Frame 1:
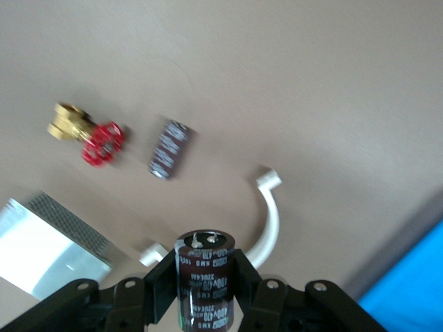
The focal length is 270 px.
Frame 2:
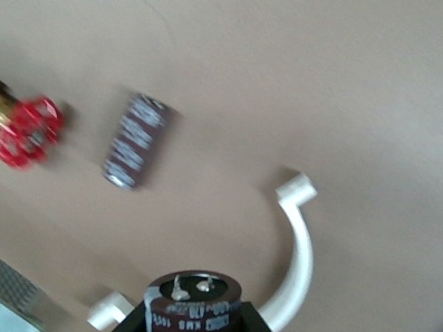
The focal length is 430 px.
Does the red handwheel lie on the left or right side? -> left
